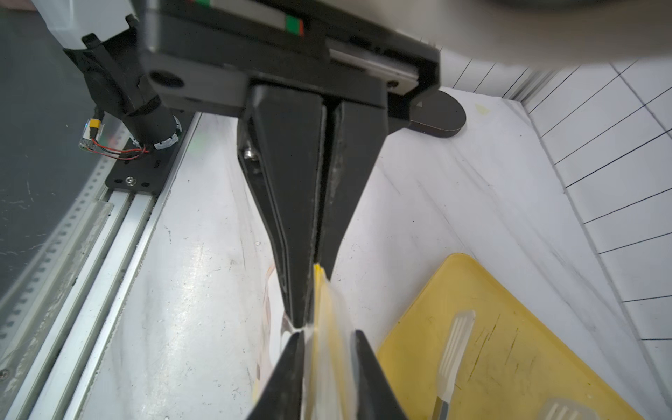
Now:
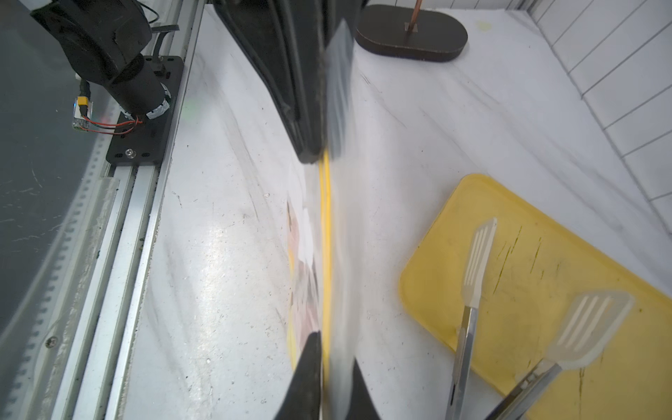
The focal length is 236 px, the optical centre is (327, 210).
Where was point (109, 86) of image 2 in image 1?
[123, 118]
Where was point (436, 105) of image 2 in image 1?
[431, 178]
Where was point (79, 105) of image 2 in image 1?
[90, 127]
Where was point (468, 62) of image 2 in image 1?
[464, 141]
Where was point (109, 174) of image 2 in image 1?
[105, 198]
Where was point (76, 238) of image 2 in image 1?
[56, 261]
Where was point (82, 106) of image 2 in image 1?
[93, 128]
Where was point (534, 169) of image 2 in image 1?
[517, 256]
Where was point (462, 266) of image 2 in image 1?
[440, 347]
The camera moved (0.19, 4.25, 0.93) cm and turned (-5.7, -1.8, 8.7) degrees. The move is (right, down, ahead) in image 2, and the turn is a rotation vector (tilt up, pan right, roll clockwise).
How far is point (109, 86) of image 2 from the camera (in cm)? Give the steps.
Match in image 1: (123, 118)
Lens distortion: small, but non-square pixels can throw off triangulation
Depth ≈ 28.1 cm
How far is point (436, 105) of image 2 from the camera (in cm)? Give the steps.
Match in image 1: (431, 178)
Lens distortion: small, but non-square pixels can throw off triangulation
Depth ≈ 40.3 cm
